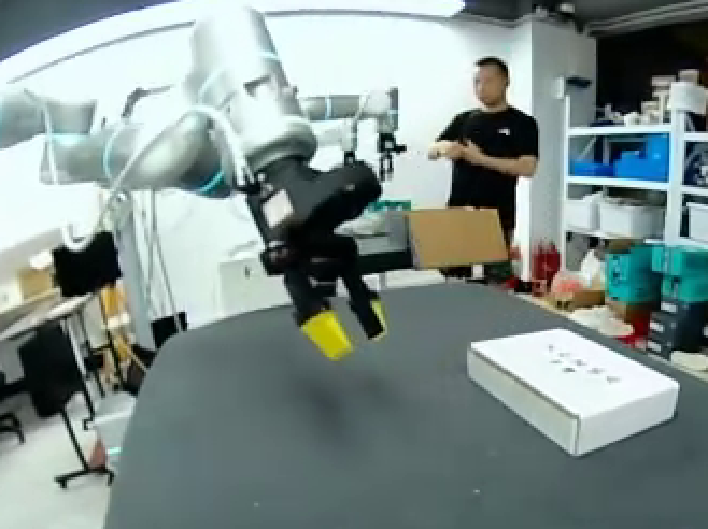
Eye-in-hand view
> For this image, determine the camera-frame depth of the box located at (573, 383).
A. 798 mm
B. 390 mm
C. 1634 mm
B. 390 mm
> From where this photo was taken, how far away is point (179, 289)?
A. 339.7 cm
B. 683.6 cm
A. 339.7 cm
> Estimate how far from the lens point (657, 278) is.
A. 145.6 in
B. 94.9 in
B. 94.9 in
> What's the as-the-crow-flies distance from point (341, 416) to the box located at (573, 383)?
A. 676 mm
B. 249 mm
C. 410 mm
B. 249 mm
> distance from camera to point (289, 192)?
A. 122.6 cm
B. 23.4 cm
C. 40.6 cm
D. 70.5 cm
C. 40.6 cm
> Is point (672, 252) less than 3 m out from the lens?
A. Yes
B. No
A. Yes
